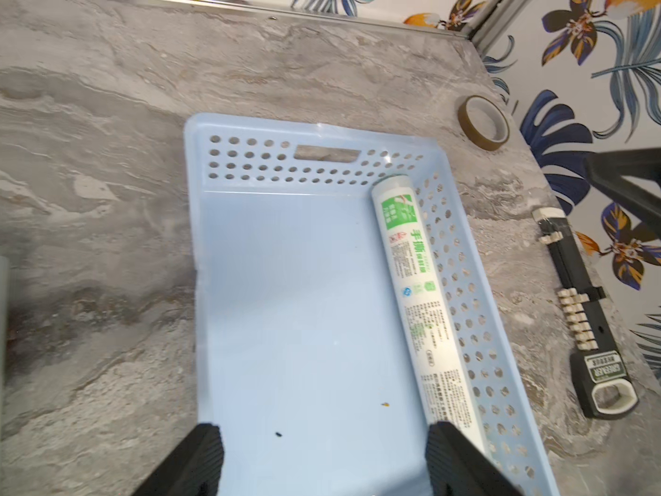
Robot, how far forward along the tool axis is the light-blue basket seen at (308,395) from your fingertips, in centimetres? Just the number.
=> 13.8
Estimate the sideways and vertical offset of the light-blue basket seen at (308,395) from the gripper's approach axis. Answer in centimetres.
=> left by 1.5, down by 13.3
